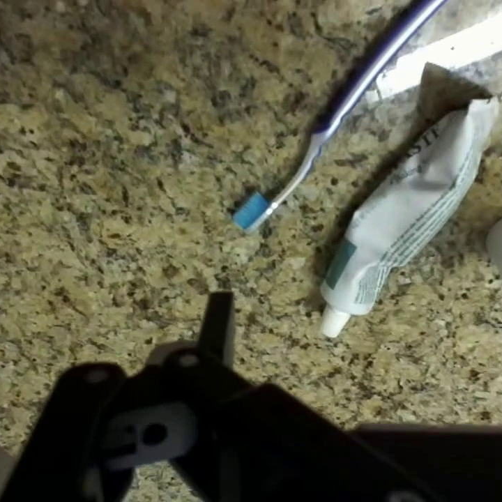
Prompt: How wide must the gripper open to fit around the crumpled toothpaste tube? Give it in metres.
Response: Something like 0.042 m.

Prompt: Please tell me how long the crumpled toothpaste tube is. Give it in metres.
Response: 0.147 m or so.

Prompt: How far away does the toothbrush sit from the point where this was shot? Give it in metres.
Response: 0.269 m or so.

